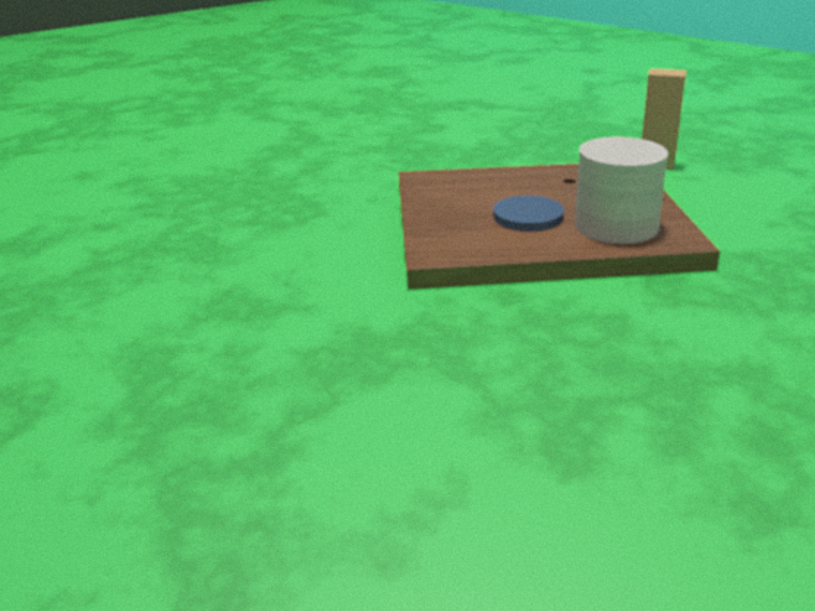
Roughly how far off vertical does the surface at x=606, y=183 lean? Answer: 0°
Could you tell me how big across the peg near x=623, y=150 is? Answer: 0.054 m
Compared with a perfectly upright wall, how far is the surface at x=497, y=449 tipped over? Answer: 90°
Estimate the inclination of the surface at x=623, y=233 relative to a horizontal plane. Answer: 90°
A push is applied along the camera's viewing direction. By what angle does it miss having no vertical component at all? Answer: 30°
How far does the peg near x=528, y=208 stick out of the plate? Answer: 0.006 m
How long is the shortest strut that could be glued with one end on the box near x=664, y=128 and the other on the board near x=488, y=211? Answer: 0.020 m
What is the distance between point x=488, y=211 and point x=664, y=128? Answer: 0.185 m
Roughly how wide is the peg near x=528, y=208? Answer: 0.047 m
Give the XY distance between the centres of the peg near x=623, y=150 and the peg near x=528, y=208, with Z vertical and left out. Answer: 0.058 m
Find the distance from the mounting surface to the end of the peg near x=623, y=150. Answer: 0.051 m
